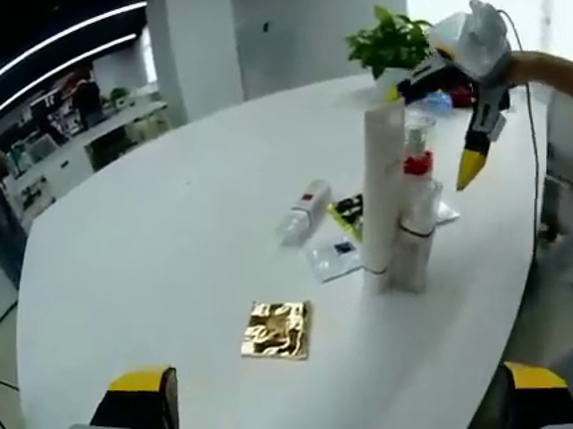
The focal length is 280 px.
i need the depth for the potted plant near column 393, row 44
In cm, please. 83.7
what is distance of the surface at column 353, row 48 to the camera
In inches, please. 36.9
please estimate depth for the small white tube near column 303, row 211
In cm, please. 36.9
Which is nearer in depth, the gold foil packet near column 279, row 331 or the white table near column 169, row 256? gold foil packet
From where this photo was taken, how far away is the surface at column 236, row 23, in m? 2.779
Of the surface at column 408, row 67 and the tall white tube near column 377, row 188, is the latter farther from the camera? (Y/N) N
